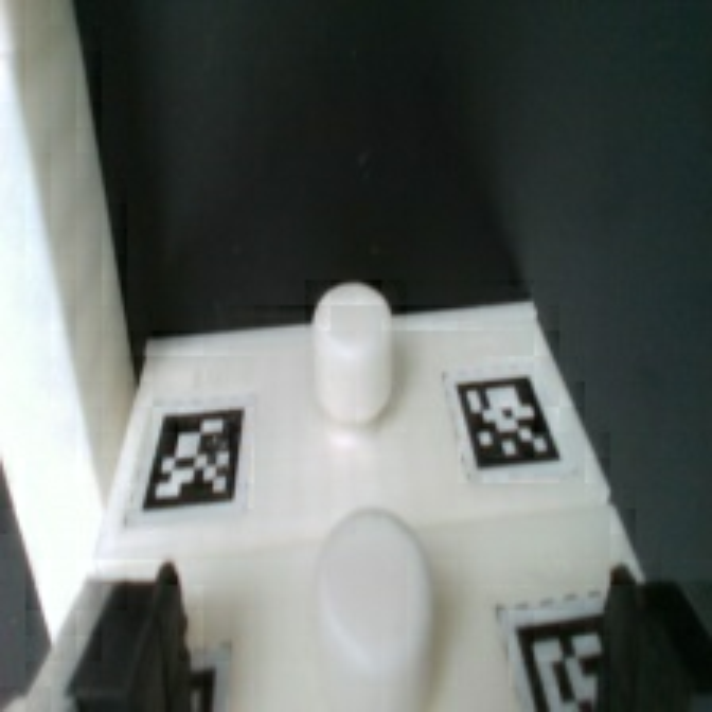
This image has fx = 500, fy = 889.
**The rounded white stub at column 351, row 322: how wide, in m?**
0.017 meters

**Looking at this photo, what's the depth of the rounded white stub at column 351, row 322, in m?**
0.116 meters

